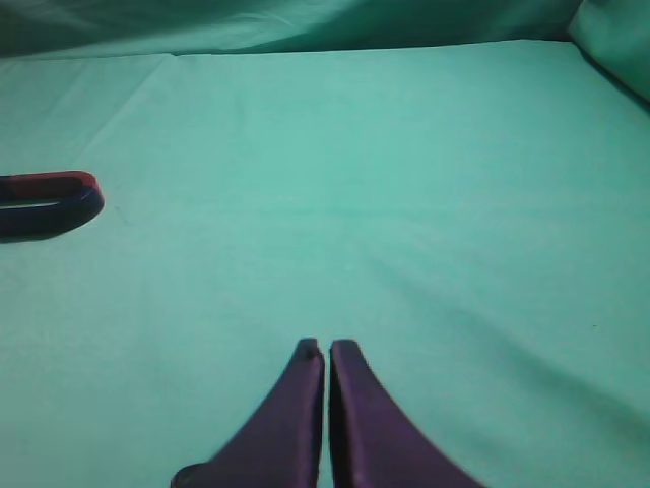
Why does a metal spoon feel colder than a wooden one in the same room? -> Metal conducts heat away from your hand faster than wood does, so it feels colder even at the same temperature.
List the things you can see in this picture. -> A green cloth, a dark and red rounded object, part of a small black object, and a pair of dark gripper fingers.
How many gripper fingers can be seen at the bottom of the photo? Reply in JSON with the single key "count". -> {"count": 2}
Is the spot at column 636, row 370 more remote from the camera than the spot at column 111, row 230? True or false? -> False
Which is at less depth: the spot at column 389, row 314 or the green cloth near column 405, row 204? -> The spot at column 389, row 314
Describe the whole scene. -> A robot gripper's dark fingers point in from the bottom edge over a flat surface covered with green cloth. A dark, rounded object with some red on it is partly in view at the left edge, and a small part of another black object shows at the bottom. Most of the cloth is bare.
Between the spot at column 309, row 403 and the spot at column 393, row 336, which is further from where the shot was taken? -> The spot at column 393, row 336
